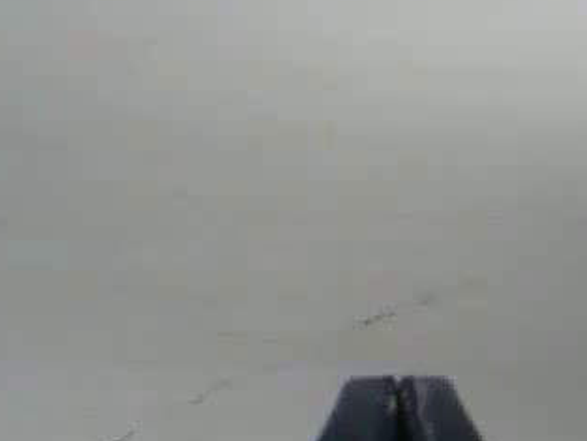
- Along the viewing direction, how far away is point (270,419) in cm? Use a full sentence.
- Seen from the camera, point (270,419) lies at a depth of 34.5 centimeters.
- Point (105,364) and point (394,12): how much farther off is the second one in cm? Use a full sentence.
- The distance from the camera to point (394,12) exceeds that to point (105,364) by 25.8 centimeters.
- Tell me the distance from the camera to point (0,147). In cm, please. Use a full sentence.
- Seen from the camera, point (0,147) lies at a depth of 51.1 centimeters.
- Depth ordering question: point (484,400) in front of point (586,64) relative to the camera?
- yes
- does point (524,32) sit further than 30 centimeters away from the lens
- yes
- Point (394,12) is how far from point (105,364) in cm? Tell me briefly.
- Straight-line distance, point (105,364) to point (394,12): 35.6 centimeters.
